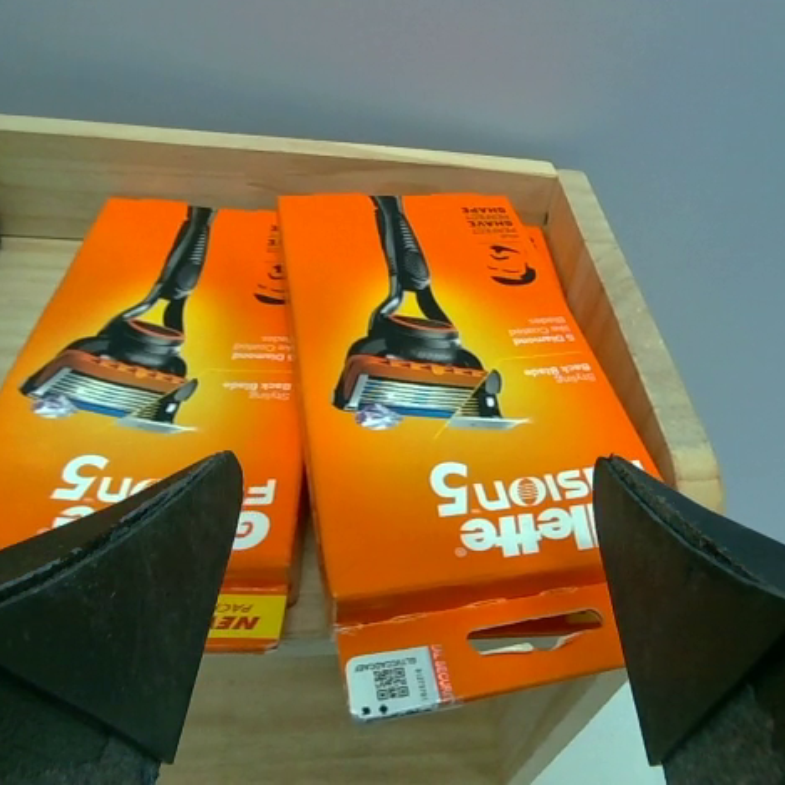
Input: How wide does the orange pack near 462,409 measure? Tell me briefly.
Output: 0.097 metres or so.
